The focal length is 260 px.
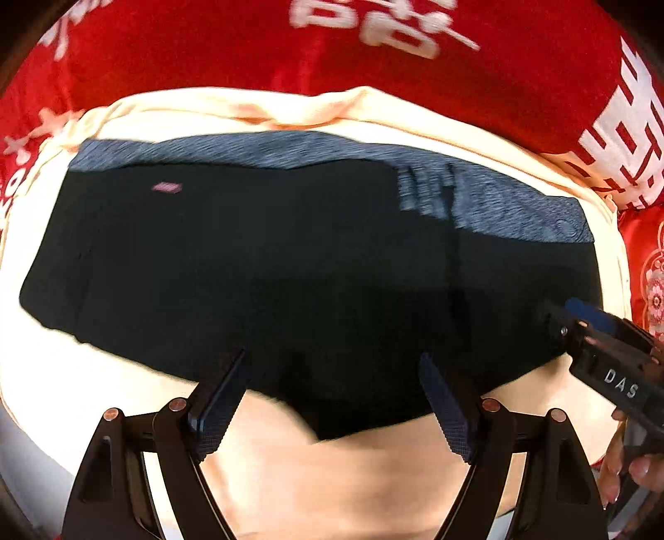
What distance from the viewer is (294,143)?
0.20 m

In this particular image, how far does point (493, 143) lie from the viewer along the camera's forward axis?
22.8 cm

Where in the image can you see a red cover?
(208,50)

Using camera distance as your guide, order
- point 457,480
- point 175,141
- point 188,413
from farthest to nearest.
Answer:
1. point 175,141
2. point 457,480
3. point 188,413

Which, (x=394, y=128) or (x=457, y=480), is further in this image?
(x=394, y=128)

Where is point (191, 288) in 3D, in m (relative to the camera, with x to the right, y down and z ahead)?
(-0.098, 0.005, 0.160)

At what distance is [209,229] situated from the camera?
0.17 metres

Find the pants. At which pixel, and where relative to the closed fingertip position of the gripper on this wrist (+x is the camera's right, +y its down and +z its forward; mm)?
[289, 270], offset (-29, -43, 44)

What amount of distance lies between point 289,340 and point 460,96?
0.29 m

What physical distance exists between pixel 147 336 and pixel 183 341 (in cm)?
3.1

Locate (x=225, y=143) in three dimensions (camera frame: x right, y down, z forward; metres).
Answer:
(-0.094, -0.123, 0.190)

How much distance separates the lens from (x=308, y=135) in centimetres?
19.6

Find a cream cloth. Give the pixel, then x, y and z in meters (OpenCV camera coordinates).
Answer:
[289,477], at (-0.030, 0.136, 0.140)

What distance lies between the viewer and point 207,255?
6.63 inches

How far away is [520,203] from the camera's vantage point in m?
0.20

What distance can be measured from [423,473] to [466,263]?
0.17m

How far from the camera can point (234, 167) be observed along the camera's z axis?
191 millimetres

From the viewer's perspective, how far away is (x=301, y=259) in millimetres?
177

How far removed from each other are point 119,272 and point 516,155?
17.01 inches

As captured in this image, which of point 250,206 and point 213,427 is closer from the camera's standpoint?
point 213,427
